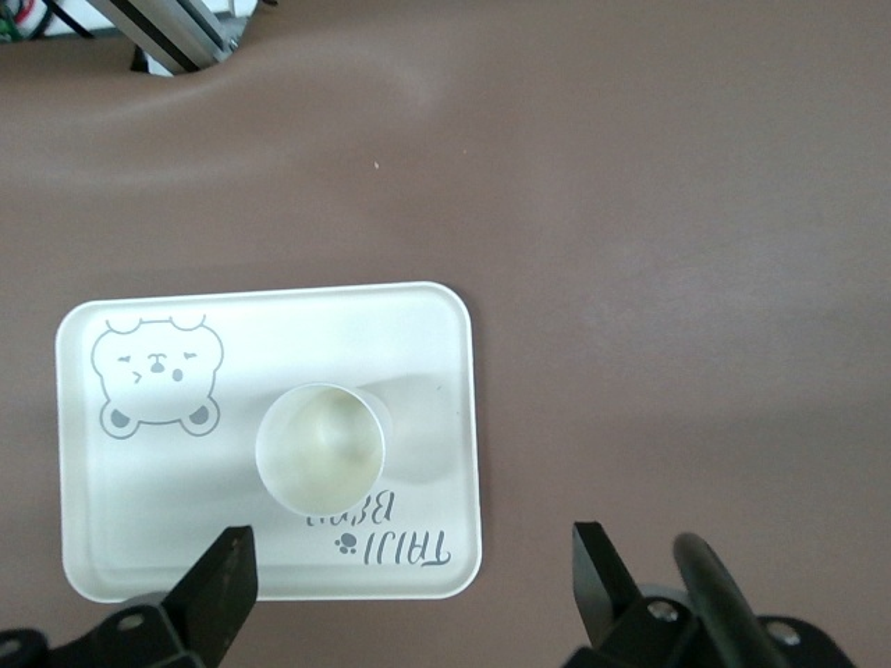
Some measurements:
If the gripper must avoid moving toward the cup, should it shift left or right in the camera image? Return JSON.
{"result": "right"}

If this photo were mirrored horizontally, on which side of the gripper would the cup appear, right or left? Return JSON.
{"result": "right"}

